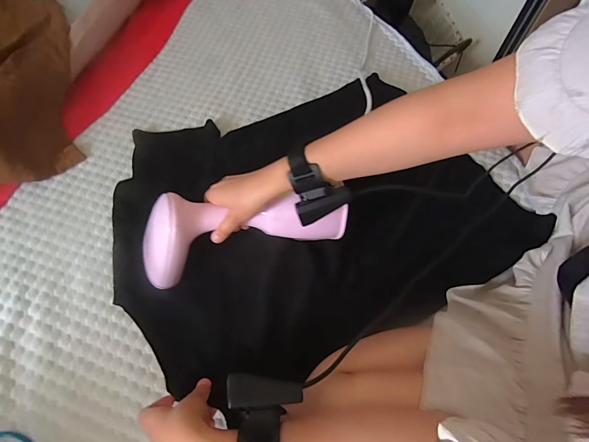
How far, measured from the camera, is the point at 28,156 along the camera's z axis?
0.558 metres

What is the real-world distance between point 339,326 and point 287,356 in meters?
0.078

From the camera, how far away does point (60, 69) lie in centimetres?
59.5

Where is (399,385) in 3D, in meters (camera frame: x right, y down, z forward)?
(0.104, 0.162, 0.344)

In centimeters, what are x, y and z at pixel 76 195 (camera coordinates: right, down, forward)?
(-36.1, -4.2, 56.9)

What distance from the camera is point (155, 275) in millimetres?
471

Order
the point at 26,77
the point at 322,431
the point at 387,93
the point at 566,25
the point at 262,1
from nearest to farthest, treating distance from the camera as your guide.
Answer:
the point at 566,25 → the point at 322,431 → the point at 26,77 → the point at 387,93 → the point at 262,1

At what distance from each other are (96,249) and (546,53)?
0.574 meters

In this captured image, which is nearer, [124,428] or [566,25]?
[566,25]

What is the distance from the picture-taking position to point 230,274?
47.0 centimetres

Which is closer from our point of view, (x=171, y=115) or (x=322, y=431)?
(x=322, y=431)

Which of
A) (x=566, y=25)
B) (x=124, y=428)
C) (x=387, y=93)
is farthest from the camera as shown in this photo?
(x=387, y=93)

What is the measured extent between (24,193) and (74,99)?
11.04 inches

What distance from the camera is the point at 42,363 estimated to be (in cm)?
44.4

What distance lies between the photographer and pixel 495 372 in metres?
0.353

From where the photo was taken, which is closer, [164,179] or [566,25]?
[566,25]

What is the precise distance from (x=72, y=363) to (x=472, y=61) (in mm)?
1321

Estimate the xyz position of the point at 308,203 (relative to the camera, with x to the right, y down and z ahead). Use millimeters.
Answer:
(17, -21, 416)

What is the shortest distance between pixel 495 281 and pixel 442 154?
10.71 inches

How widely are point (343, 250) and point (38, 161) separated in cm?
51.6

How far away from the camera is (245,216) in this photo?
1.393 ft

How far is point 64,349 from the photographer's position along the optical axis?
45.4 centimetres

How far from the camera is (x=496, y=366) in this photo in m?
0.361
